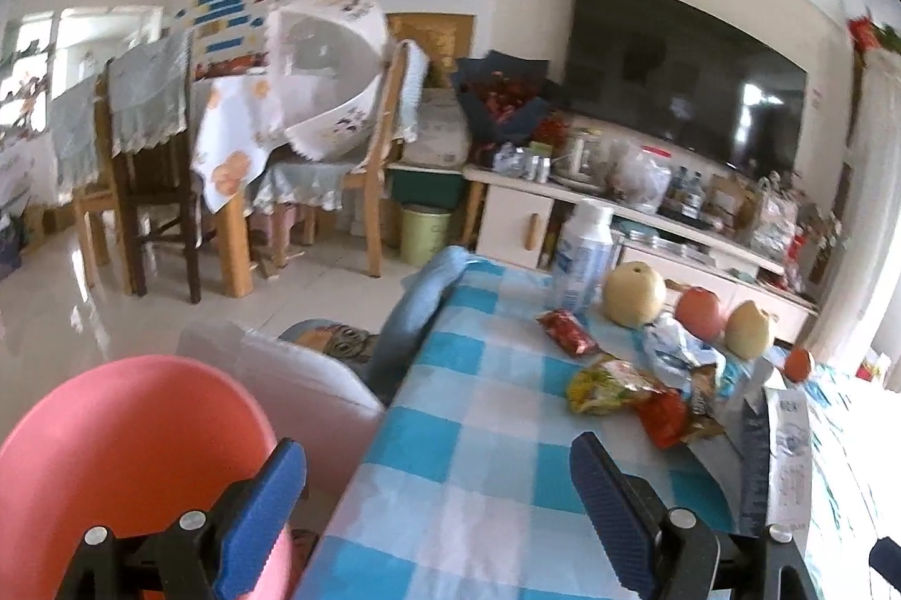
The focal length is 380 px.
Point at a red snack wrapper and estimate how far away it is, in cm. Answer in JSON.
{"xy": [561, 326], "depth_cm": 36.6}
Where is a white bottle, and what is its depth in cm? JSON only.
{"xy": [585, 250], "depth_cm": 38.8}
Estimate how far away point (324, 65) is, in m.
1.063
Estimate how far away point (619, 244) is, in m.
1.274
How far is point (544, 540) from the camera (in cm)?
19.3
